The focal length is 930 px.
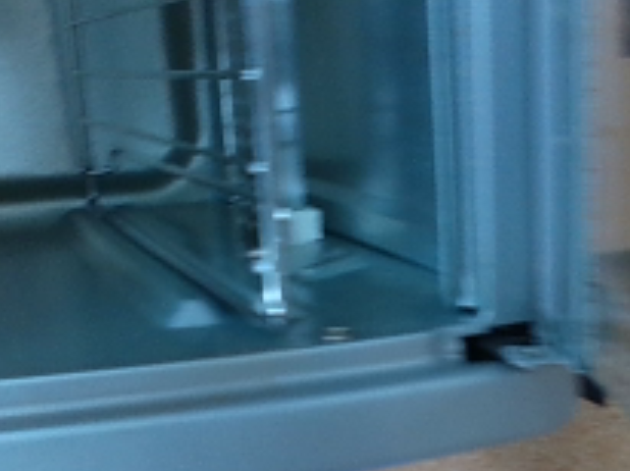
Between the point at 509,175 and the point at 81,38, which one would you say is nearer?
the point at 509,175

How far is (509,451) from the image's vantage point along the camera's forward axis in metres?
0.36

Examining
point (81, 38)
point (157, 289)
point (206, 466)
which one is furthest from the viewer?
point (81, 38)

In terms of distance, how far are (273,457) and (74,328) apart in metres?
0.06

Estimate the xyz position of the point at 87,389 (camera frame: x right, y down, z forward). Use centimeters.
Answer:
(-4.5, 3.0, 18.4)

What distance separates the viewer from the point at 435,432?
0.20 m

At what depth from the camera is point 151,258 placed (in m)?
0.28

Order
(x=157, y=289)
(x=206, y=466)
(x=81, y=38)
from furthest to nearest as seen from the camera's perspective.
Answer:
(x=81, y=38) > (x=157, y=289) > (x=206, y=466)

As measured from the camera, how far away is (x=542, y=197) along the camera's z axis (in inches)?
8.00

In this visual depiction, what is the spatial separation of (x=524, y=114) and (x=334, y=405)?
0.07 m

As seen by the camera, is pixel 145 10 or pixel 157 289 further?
pixel 145 10

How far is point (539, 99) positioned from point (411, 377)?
0.07 m

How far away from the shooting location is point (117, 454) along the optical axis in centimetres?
18.2

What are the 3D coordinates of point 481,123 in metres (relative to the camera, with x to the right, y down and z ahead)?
(0.036, -0.024, 0.202)

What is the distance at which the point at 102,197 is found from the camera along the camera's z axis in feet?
1.27

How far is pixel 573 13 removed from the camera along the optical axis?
0.19m

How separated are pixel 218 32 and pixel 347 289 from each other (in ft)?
0.62

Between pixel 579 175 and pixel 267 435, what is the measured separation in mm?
86

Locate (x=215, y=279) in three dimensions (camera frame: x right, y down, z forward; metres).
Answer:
(-0.026, 0.012, 0.245)

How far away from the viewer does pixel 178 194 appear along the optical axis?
39.7 cm

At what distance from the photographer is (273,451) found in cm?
19.0

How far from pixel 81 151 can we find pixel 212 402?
223 millimetres

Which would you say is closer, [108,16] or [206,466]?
[206,466]
